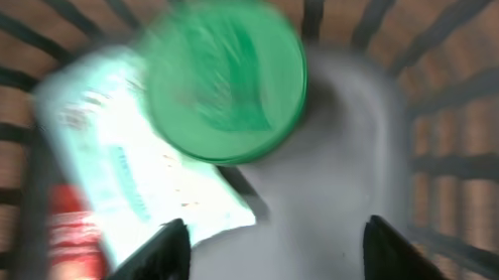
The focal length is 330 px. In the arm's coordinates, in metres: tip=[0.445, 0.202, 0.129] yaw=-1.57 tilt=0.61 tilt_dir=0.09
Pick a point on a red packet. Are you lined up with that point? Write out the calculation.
Red packet: at (78, 260)
Where the gripper would land if lowered straight down: (288, 200)
Offset right in the image ≈ -0.126 m
Offset up in the image ≈ -0.037 m
Image right, in the arm's axes = (cos(yaw), sin(yaw)) = (cos(-1.57), sin(-1.57)) = (0.001, -1.000)
Image up, in the arm's axes = (-sin(yaw), cos(yaw)) = (1.000, 0.001)
Move = offset right × image right + offset up × image up = -0.126 × (0.001, -1.000) + (-0.037) × (1.000, 0.001) = (-0.037, 0.126) m
Goal = tip + move = (0.445, 0.202) + (-0.037, 0.126) = (0.408, 0.328) m
Length of the move = √((-0.037)² + 0.126²) = 0.131 m
Lined up (within 0.02 m)? 0.131 ≥ 0.02, so no
